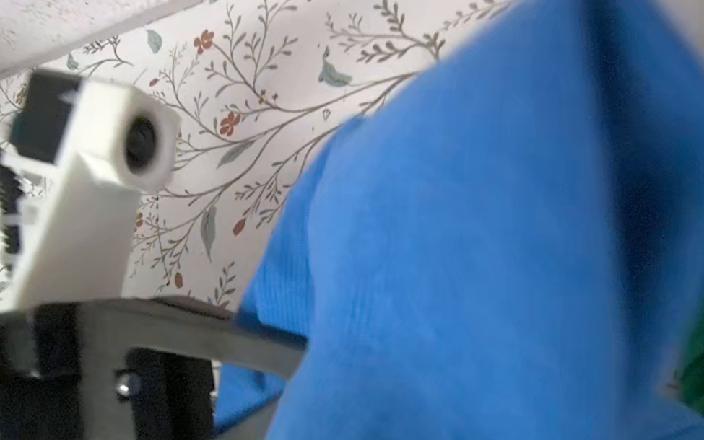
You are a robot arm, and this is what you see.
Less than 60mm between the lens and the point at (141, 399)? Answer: No.
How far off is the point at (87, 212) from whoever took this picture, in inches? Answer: It's 6.4in away.
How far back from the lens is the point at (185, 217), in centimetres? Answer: I'd estimate 30.1cm.
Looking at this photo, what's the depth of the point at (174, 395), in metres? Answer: Depth: 0.151m.
